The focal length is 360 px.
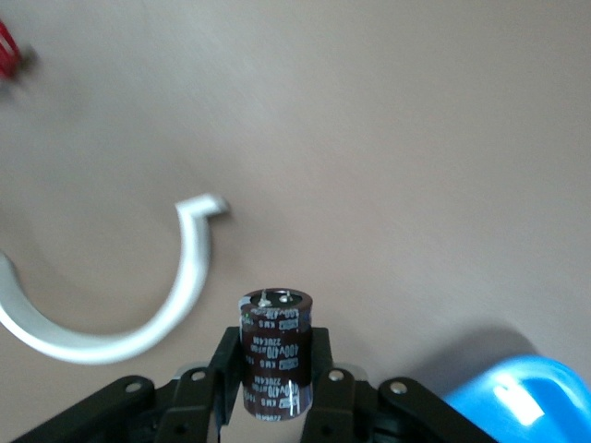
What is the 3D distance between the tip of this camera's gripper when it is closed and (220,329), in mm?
111

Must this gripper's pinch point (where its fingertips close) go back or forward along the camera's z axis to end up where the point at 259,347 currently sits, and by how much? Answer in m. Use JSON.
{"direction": "back", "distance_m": 0.025}

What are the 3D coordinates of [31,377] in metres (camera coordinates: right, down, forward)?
(-0.205, 0.117, 0.273)

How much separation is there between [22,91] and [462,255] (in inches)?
13.44

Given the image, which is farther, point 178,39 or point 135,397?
point 178,39

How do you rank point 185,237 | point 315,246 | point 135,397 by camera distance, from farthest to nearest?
point 315,246 → point 185,237 → point 135,397

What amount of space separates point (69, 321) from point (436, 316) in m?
0.273

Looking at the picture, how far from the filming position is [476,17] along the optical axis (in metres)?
0.241

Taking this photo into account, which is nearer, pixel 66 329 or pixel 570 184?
pixel 570 184

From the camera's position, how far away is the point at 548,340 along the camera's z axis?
0.821 feet

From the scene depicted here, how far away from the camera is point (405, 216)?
251mm

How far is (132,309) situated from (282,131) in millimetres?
172

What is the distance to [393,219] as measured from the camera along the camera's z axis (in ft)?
0.827

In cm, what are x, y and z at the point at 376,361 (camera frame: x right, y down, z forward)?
(5.6, 9.8, 25.8)

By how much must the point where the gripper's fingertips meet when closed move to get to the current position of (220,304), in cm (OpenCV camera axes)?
(-4.7, -0.5, 9.8)

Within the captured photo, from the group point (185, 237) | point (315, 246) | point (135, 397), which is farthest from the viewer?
point (315, 246)

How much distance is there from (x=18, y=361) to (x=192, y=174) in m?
0.199

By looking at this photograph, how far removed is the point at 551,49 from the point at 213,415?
0.969ft

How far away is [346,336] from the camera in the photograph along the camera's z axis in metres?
0.258

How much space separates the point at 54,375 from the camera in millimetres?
272

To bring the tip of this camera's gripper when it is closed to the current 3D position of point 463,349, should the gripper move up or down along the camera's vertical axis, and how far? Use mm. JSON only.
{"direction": "down", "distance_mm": 26}

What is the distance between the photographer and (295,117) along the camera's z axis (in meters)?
0.252

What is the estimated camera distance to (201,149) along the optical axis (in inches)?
10.13

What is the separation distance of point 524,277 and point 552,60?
0.488 feet

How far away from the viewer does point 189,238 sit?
23.6 centimetres

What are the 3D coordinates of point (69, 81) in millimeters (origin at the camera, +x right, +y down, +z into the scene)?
(-168, -106, 260)
